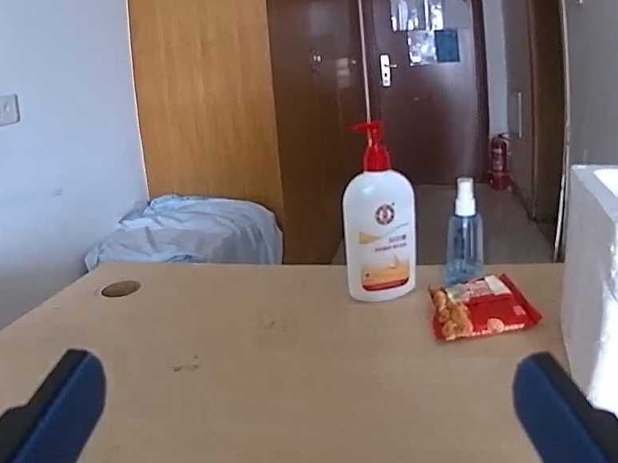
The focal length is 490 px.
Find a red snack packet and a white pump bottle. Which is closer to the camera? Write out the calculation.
Red snack packet: pixel (483, 306), depth ≈ 46.3 cm
White pump bottle: pixel (378, 237), depth ≈ 52.3 cm
Depths: 46.3 < 52.3
Closer to the camera: red snack packet
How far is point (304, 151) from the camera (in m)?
2.163
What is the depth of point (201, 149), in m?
1.870
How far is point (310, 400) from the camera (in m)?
0.385
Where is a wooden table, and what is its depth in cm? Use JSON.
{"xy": [307, 428], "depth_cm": 34.8}
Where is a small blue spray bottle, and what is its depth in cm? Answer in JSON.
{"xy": [465, 245], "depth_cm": 54.0}
